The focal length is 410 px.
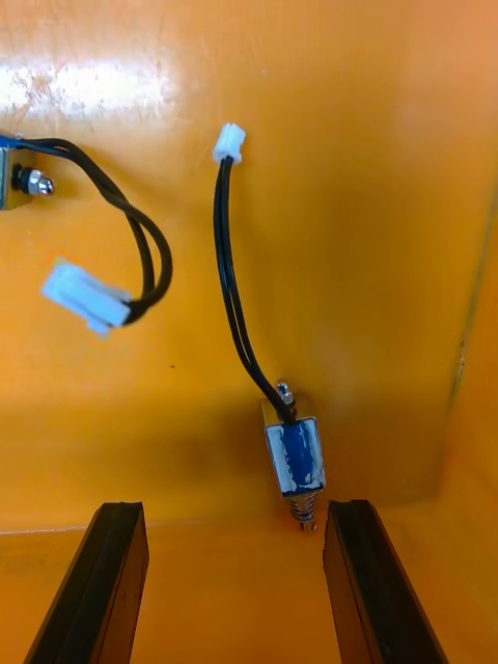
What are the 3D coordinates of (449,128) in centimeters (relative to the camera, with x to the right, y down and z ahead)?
(5.3, -4.9, 10.2)

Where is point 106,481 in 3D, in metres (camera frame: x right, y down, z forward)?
(-0.044, 0.054, 0.136)

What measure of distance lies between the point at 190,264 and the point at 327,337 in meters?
0.046

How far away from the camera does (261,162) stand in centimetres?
10.2

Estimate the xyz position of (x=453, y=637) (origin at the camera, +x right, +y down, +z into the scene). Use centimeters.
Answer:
(6.0, 8.9, 11.3)

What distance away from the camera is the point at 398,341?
125 millimetres

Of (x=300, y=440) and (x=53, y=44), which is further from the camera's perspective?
(x=300, y=440)

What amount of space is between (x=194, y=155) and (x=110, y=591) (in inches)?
3.79

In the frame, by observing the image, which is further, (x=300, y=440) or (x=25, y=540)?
(x=25, y=540)

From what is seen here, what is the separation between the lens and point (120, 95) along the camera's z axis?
9.4cm

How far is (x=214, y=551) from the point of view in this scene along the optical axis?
0.138 m

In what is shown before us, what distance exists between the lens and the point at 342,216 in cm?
10.9

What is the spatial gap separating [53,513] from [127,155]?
11.9cm

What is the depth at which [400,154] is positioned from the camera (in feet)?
0.341

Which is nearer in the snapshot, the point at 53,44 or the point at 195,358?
the point at 53,44

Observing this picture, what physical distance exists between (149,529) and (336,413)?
0.078 meters

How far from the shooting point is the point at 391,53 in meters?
0.095

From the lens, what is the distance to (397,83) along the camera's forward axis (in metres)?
0.097

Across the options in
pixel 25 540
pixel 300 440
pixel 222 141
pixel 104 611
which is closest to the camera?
pixel 104 611

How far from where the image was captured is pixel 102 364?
0.392 feet

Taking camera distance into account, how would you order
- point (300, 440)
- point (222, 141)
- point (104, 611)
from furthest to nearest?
point (300, 440) > point (222, 141) > point (104, 611)

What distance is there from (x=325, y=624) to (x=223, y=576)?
3.4 cm

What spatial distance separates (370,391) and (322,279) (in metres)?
0.042
